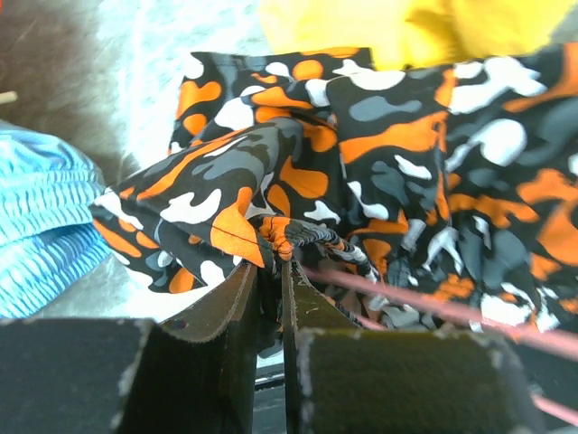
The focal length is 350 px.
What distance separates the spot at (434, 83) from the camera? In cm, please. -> 19.9 cm.
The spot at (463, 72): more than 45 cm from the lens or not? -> no
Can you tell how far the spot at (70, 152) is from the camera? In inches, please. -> It's 9.7 in away.
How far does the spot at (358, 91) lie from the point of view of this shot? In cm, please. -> I'd say 20.8 cm.
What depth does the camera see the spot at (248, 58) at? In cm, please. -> 30.4 cm, roughly.
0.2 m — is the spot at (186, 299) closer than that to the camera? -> no
